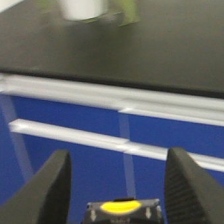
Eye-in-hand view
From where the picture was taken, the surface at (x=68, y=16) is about 105.1 centimeters away.
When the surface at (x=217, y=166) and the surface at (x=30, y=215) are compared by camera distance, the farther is the surface at (x=217, y=166).
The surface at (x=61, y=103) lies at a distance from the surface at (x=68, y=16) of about 36.1 centimeters.
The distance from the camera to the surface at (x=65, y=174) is 10.6 centimeters.
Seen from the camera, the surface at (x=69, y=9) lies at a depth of 111.3 centimeters.
